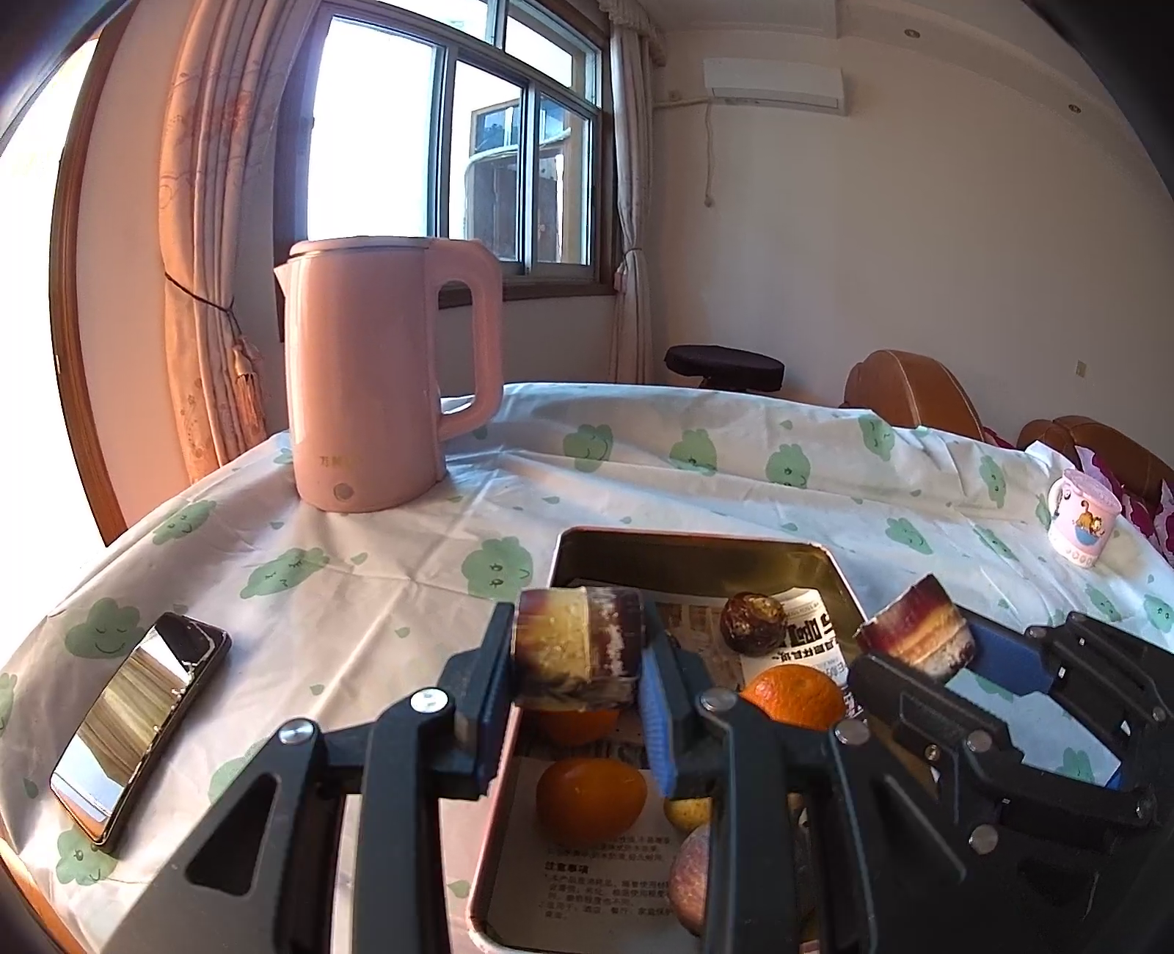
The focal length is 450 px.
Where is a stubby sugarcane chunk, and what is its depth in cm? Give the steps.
Pixel: (577, 646)
Edge pixels: (512, 650), (641, 648)
Size in the image = sqrt((641 - 512)^2 + (650 - 648)^2) = 129 px
True size ≈ 2.9 cm
Depth = focal length * true size / size in the image = 450 * 2.9 / 129 = 10.1 cm
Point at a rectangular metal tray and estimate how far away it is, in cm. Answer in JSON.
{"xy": [690, 547], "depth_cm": 23.4}
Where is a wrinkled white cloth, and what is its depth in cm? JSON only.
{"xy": [734, 470], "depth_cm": 39.2}
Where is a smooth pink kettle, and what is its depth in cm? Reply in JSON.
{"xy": [382, 375], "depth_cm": 30.4}
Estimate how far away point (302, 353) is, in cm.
27.6
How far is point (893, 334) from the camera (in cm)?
183.5
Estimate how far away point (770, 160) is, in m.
1.730
